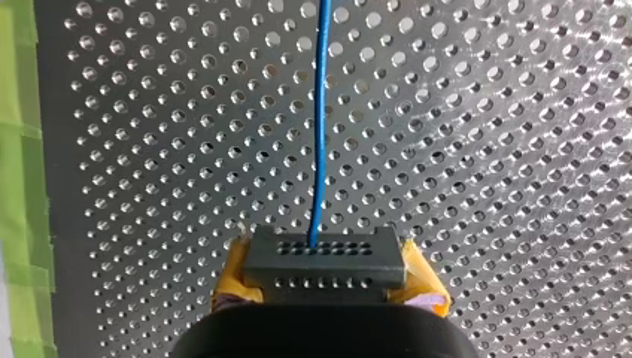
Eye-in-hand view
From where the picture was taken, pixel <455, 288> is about 36 centimetres away.
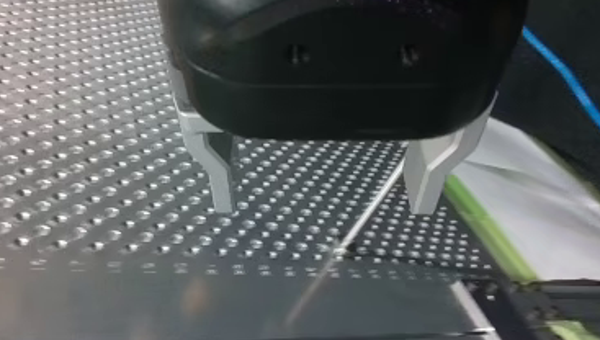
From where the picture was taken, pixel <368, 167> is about 53 centimetres away.
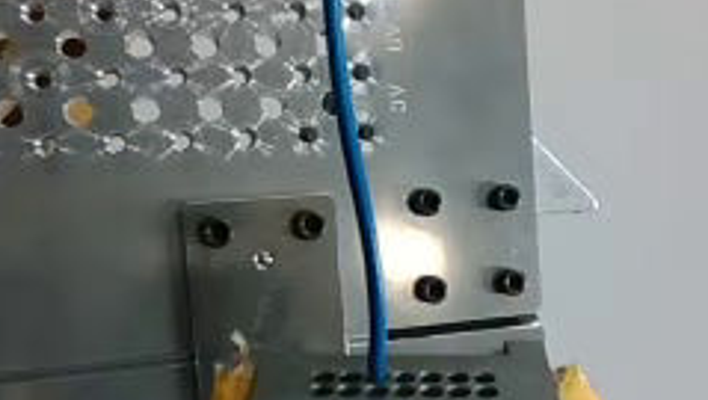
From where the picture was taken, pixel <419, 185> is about 31 centimetres away.
